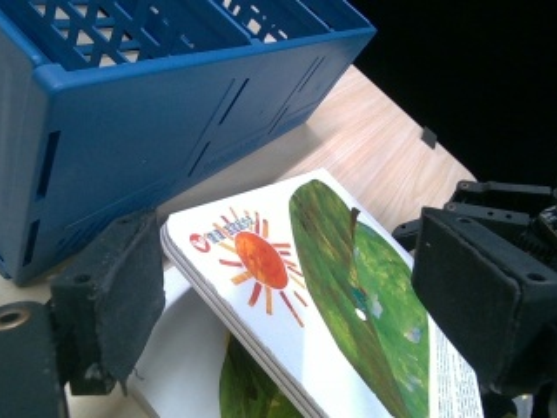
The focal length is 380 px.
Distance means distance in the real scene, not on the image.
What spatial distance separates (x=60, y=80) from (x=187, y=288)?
10.8 cm

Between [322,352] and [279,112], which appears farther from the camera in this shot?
[279,112]

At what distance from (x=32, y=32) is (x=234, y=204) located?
5.97 inches

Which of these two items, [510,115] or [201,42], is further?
[510,115]

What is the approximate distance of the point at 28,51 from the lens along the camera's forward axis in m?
0.071

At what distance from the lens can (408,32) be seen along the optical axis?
0.525 metres

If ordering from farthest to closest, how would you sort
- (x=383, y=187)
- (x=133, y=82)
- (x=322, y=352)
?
(x=383, y=187) > (x=322, y=352) > (x=133, y=82)

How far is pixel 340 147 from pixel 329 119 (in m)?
0.036

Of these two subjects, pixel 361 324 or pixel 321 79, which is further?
pixel 321 79

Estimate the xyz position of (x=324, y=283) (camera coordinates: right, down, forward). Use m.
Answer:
(0.018, 0.029, 0.150)

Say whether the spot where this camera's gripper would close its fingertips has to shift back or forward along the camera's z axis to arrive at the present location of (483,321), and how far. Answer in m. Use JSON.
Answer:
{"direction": "back", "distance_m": 0.038}

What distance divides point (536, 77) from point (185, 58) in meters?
0.506

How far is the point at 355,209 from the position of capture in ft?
0.698

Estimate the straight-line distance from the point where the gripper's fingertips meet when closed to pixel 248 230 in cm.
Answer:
2.7

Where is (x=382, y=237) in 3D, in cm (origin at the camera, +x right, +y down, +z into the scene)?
(5.6, 1.6, 21.1)

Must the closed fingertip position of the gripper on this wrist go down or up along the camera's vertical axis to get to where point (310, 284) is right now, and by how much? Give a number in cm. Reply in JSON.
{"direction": "down", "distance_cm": 2.0}

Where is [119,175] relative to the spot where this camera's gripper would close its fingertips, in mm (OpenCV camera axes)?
(-55, -19, 9)

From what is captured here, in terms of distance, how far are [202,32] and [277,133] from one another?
0.124 meters

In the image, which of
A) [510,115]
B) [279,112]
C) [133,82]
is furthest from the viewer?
[510,115]

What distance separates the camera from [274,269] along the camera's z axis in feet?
0.428

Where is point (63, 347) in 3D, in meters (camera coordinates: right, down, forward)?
(-0.036, 0.023, 0.060)

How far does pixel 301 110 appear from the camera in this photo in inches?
10.71

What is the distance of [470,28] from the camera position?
48.3 centimetres

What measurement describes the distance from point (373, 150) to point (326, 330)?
26.2cm

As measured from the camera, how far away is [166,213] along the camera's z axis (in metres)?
0.183

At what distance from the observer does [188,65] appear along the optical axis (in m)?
0.102

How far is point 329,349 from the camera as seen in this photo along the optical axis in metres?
0.118
